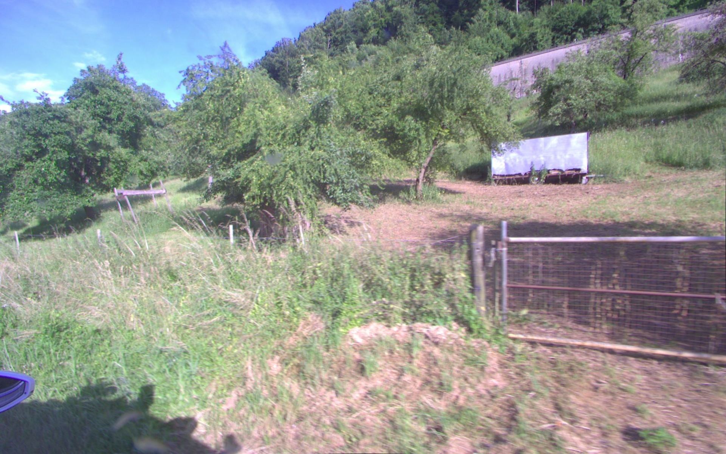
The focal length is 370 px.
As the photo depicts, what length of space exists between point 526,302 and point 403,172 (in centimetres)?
710

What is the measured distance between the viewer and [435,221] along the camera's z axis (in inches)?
545

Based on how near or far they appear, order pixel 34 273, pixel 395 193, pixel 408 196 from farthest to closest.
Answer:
pixel 395 193 > pixel 408 196 > pixel 34 273

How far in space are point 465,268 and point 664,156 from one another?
19.8 m

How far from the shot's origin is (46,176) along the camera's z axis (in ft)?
55.9

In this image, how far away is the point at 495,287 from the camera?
6356mm

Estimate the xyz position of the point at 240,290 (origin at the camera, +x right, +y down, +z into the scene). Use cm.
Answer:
(-176, 78, 532)

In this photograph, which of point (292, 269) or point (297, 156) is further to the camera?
point (297, 156)

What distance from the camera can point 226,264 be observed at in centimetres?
618

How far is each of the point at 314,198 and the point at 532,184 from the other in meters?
14.8

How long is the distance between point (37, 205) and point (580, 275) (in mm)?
22107

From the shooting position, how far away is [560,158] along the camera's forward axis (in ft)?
64.8

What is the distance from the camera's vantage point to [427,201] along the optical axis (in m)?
17.0

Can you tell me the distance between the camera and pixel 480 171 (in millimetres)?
23541

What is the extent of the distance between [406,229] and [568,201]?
25.0ft

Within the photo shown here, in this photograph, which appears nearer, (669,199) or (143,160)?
(669,199)

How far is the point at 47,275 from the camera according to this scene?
27.8 ft

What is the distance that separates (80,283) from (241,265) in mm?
3508

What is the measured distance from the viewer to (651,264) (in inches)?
298

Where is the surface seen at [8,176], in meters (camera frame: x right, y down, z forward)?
(-16.43, -2.55, 17.20)

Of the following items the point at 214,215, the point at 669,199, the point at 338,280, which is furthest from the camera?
the point at 214,215

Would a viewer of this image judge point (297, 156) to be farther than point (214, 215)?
No

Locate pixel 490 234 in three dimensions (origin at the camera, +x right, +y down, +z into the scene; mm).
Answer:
(3899, 21, 11409)
